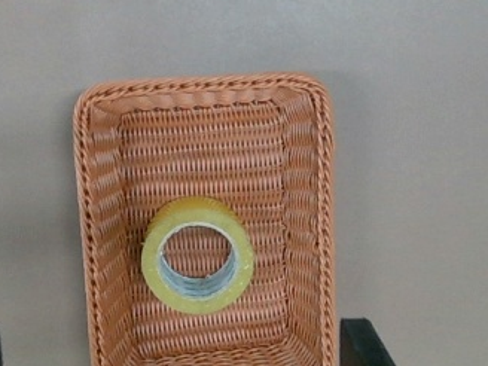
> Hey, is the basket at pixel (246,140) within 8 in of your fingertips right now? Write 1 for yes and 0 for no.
0
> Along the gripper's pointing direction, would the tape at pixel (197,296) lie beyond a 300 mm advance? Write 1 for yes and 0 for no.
1
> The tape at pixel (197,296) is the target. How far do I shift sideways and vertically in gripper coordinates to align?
0.1 in right / 6.5 in down
